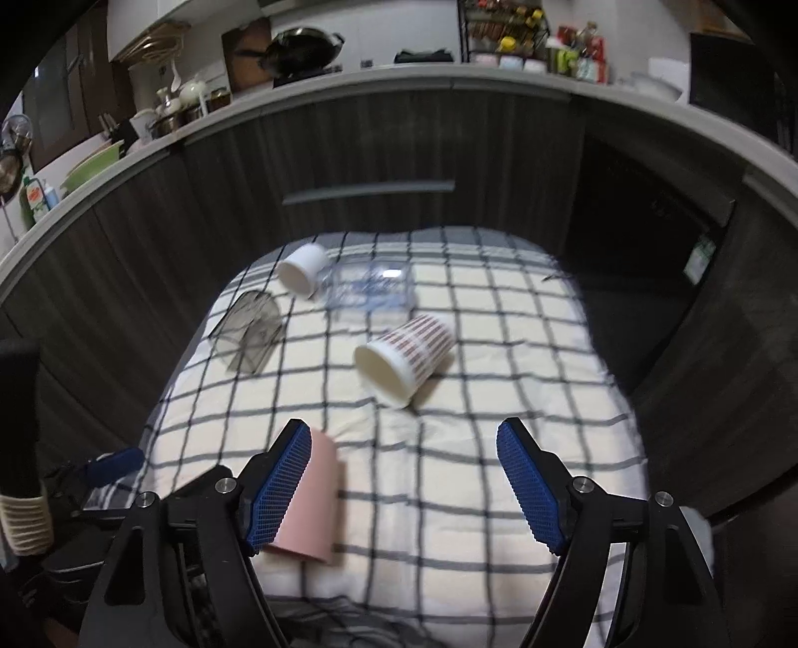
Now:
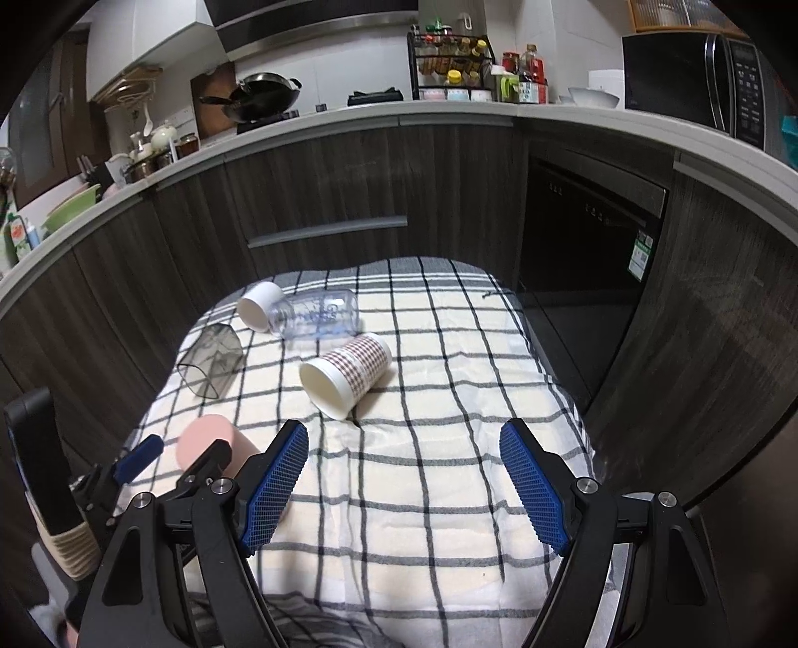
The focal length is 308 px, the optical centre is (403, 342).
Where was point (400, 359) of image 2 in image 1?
[461, 343]
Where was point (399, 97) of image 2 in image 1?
[449, 60]
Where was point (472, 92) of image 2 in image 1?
[526, 62]
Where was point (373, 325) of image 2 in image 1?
[429, 300]
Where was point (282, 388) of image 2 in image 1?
[329, 365]
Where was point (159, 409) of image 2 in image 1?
[186, 382]
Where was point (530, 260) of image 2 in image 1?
[578, 240]
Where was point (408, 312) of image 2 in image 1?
[466, 290]
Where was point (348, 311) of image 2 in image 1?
[402, 283]
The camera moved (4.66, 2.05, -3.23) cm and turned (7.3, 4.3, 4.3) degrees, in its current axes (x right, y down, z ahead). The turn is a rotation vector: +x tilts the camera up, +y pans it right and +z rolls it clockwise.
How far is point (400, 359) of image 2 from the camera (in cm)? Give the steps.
Match in image 1: (461, 343)
Lens distortion: small
Corrected for the turn = (461, 343) rotated by (-7.3, -4.3, -4.3) degrees = (439, 379)
Shift in x = 439 − 400 = 39 px
Pixels from centre = 439 − 403 = 36 px
Depth = (focal length × move right − pixels from centre × move ahead) ÷ shift = (308 × 4.66 − 36 × (-3.23)) ÷ 39 = (1435.28 − (-116.28)) ÷ 39 = 1551.56 ÷ 39 = 39.8 cm
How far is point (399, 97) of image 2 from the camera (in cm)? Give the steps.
Match in image 1: (449, 60)
Lens distortion: too large to triangulate
Estimated depth ≈ 84.8 cm
